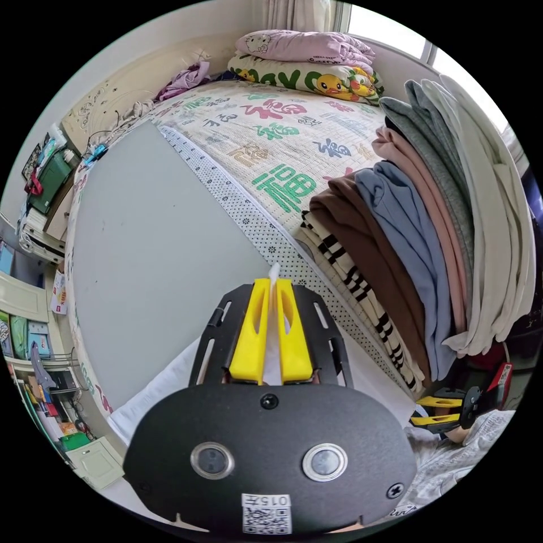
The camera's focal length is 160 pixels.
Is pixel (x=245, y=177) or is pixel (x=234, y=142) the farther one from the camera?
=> pixel (x=234, y=142)
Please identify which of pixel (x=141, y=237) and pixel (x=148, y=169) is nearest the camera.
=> pixel (x=141, y=237)
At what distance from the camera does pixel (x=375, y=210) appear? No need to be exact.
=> 0.17 m
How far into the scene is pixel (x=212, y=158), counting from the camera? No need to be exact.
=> 0.28 m
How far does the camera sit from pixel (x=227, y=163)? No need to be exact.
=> 0.27 m
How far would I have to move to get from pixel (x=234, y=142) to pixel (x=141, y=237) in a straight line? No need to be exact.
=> 0.30 m
